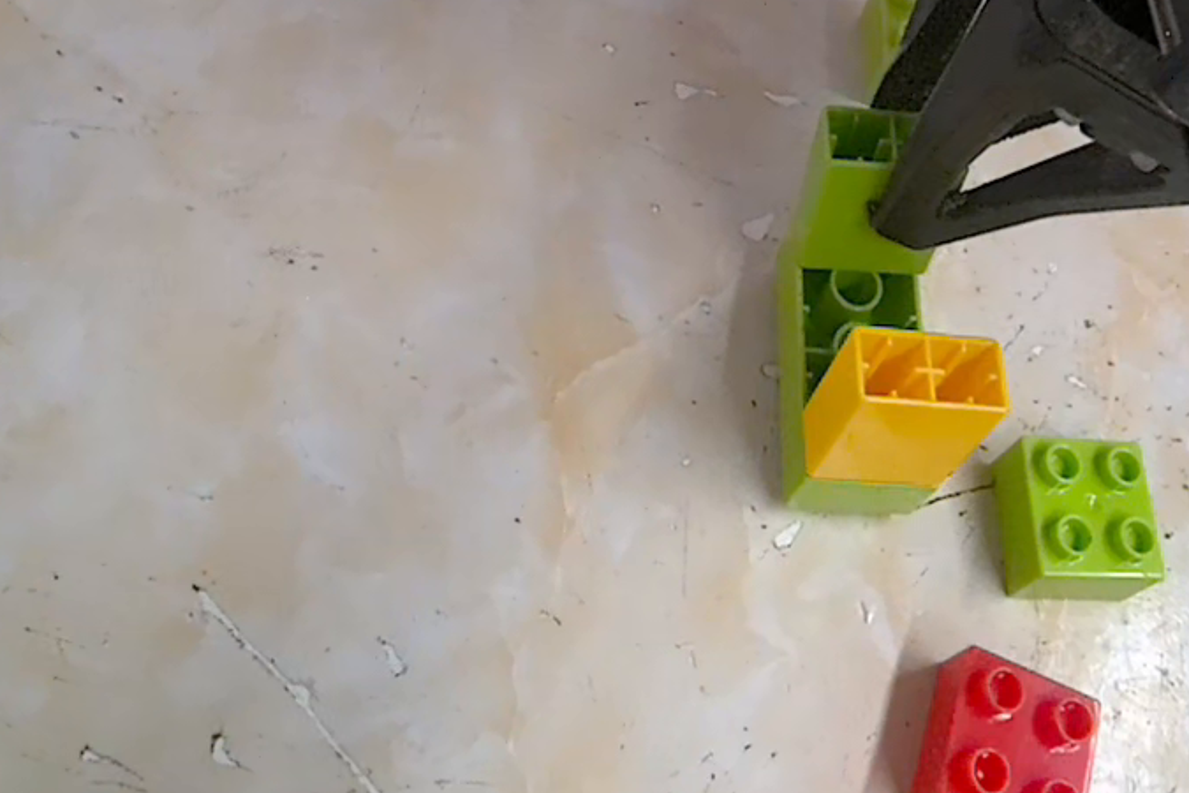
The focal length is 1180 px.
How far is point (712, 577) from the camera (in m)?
0.268
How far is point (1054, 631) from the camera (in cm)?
28.2
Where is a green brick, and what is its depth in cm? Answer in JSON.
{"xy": [1070, 485], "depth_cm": 27.7}
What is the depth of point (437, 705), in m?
0.242
